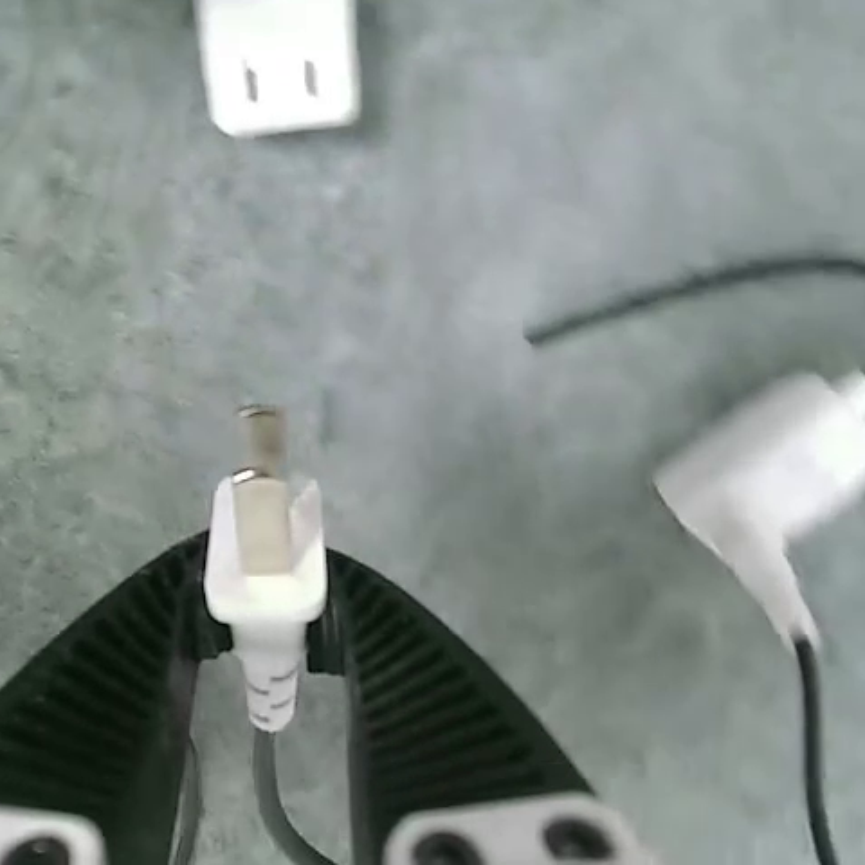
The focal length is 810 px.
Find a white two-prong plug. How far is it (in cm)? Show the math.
Position in the image: (265, 572)
Edge pixels: (206, 563), (327, 576)
Apparent span = √((327 - 206)² + (576 - 563)²) = 122 px
Actual span ≈ 1.7 cm
Depth = focal length × actual span / apparent span = 810 × 1.7 / 122 = 11.3 cm
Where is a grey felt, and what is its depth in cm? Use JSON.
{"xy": [18, 283], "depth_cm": 20.1}
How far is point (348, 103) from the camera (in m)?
0.166
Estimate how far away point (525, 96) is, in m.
0.183
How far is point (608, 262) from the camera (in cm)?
20.0
